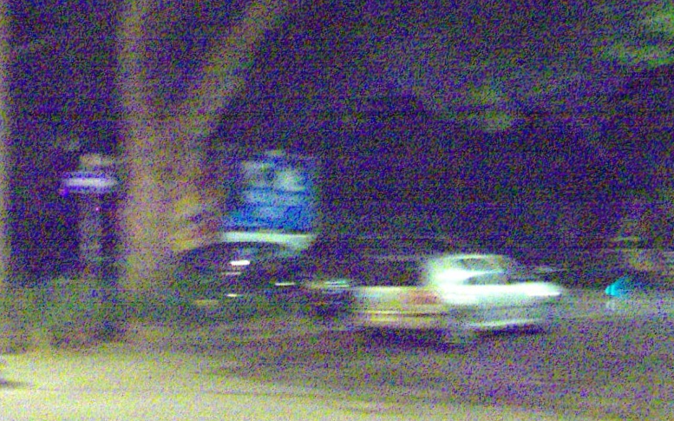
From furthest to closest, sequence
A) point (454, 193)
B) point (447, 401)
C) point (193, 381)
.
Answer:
1. point (454, 193)
2. point (193, 381)
3. point (447, 401)

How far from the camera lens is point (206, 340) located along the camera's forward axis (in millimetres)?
13455

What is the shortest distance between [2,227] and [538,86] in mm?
12699

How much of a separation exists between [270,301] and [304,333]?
2.85 feet

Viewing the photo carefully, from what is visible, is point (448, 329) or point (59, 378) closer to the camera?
point (59, 378)

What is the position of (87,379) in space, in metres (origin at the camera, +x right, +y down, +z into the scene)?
(-3.20, 2.10, 10.70)

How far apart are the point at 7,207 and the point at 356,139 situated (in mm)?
14401

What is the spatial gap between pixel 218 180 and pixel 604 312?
30.1 ft

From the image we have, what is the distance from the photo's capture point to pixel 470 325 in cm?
1331

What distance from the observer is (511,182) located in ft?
111

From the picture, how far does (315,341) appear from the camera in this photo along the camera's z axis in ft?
47.5

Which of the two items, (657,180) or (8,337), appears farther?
(657,180)

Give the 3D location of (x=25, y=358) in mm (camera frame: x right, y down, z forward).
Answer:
(-4865, 2249, 12943)

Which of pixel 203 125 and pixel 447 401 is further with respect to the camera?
pixel 203 125

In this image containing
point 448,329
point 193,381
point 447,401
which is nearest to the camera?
point 447,401

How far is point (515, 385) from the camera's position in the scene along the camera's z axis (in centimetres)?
1032

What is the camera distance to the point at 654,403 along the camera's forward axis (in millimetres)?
9157

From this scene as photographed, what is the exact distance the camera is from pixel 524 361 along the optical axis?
39.7 feet

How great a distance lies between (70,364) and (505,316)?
264 inches

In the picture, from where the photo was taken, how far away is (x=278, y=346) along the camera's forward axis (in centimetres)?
1365

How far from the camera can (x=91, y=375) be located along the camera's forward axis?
1113cm

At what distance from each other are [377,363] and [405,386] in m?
1.85

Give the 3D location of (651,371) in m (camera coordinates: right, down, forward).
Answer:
(3.79, 1.93, 11.16)
